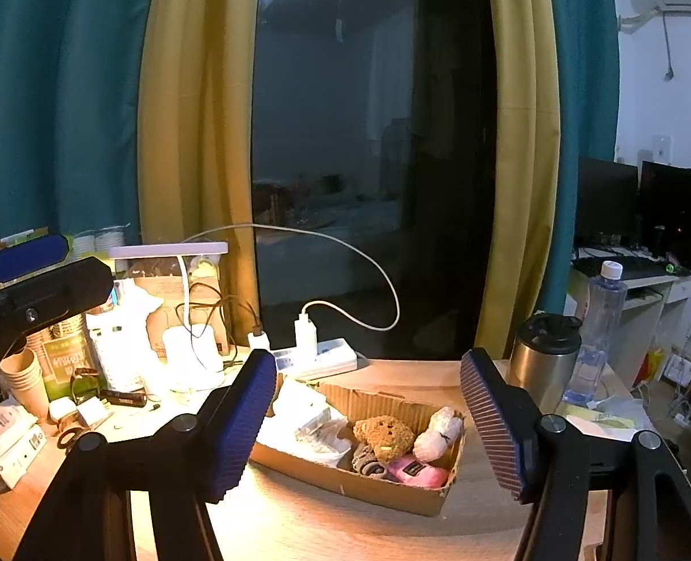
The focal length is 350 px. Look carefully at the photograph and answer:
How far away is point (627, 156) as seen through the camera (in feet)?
4.497

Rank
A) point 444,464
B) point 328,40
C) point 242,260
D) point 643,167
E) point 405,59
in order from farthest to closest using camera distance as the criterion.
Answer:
point 643,167
point 405,59
point 328,40
point 242,260
point 444,464

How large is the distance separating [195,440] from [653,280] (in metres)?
1.452

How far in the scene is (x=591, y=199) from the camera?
115.7 cm

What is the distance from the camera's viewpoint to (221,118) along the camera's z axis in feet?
1.897

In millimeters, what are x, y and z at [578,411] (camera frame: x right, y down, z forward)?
(298, 177, 361)

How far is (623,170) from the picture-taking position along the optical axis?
3.712ft

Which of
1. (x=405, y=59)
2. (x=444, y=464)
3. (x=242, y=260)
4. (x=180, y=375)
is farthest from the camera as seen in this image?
(x=405, y=59)

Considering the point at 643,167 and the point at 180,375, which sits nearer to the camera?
the point at 180,375

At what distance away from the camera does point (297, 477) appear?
37.4 cm

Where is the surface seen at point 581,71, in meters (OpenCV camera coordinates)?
(0.910, -0.807, 0.956)

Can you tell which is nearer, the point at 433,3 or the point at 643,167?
the point at 433,3

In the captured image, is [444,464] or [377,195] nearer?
[444,464]

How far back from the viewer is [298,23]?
0.762 metres

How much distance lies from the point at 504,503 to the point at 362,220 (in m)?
0.808

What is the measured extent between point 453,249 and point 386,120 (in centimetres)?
44.0

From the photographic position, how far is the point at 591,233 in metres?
1.209

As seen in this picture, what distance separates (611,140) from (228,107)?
148.5 centimetres

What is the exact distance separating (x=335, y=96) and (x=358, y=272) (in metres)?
0.498

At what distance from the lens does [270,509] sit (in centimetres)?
33.5

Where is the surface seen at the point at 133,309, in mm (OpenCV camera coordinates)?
(-341, 51, 493)

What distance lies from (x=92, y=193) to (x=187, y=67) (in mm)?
332

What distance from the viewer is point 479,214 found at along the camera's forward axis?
39.88 inches
